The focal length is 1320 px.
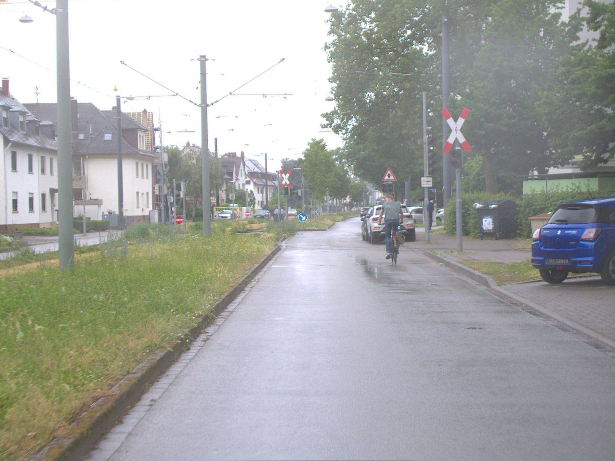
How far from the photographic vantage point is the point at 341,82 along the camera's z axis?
2991 inches

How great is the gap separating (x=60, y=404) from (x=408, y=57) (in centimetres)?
6563

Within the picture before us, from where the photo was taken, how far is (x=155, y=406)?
9.96 metres

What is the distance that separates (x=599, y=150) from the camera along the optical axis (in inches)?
1932

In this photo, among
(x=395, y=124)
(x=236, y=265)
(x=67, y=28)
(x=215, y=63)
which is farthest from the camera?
(x=395, y=124)

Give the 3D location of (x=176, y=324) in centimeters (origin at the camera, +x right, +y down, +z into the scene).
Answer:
(-140, 100, 1414)

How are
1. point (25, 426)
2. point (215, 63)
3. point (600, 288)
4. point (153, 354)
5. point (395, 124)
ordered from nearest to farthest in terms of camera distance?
point (25, 426) → point (153, 354) → point (600, 288) → point (215, 63) → point (395, 124)

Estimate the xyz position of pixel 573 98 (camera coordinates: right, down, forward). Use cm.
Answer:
(929, -457, 4597)

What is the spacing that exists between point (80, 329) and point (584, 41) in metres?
44.4

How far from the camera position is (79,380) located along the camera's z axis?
9930 mm

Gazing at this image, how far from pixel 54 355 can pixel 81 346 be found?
1.22m

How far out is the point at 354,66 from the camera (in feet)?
250

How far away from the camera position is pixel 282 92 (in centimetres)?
5003

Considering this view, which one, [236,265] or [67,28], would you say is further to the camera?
[236,265]

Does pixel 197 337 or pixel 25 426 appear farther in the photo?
pixel 197 337

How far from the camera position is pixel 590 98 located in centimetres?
4615

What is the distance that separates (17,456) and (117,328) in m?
5.44

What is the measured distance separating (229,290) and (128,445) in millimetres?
12057

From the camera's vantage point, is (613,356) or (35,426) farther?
(613,356)

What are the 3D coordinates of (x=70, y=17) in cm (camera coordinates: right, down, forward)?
(-447, -399, 2484)

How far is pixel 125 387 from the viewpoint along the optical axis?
1011 centimetres

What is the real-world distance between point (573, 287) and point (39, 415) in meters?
15.4

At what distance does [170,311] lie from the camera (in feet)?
51.0
